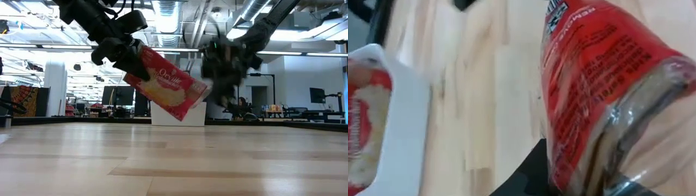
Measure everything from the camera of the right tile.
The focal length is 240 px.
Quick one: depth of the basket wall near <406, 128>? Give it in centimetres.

28.1

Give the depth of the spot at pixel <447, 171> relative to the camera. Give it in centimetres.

27.5

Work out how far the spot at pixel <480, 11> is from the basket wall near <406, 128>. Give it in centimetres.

19.4

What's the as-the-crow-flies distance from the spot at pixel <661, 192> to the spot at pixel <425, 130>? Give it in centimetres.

26.6

